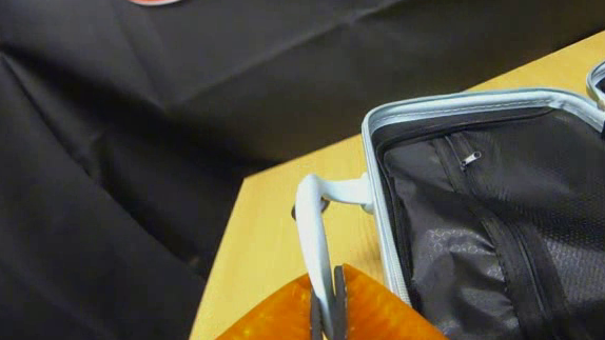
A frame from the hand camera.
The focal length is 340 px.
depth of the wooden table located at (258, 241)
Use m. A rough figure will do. 0.41
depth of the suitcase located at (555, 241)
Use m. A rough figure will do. 0.18
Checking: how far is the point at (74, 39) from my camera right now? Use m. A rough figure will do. 0.42
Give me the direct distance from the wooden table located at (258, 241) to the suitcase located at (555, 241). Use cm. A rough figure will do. 33
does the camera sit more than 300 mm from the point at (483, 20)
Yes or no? Yes.
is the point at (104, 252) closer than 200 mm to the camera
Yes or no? No.
